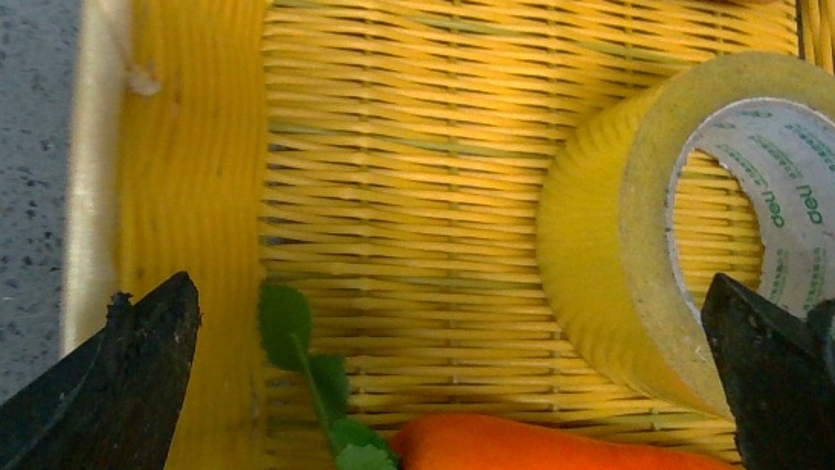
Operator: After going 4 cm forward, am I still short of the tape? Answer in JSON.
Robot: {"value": true}
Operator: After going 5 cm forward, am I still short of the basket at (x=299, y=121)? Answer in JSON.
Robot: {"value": true}
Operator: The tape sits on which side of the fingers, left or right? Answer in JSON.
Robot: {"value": "right"}
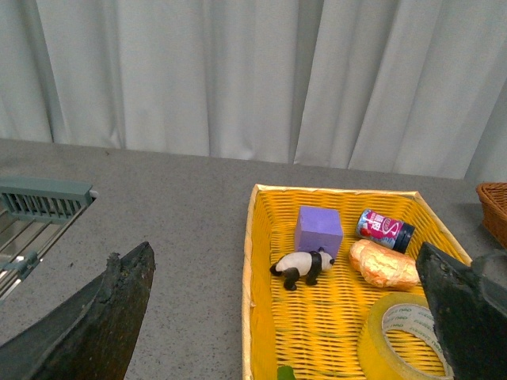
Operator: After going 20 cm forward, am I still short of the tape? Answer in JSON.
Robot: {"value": false}
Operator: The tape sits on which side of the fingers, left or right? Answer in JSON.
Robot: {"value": "right"}
